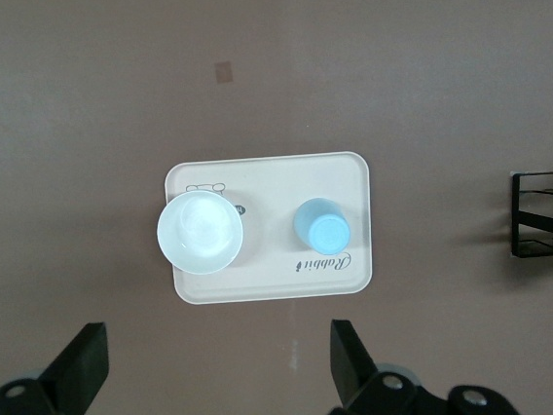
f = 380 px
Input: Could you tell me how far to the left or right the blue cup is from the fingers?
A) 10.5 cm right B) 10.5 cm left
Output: A
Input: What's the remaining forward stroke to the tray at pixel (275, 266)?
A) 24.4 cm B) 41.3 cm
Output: B
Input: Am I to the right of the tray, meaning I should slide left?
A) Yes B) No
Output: B
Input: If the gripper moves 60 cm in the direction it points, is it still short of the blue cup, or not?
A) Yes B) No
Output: B
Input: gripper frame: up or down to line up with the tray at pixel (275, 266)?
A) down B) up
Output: A
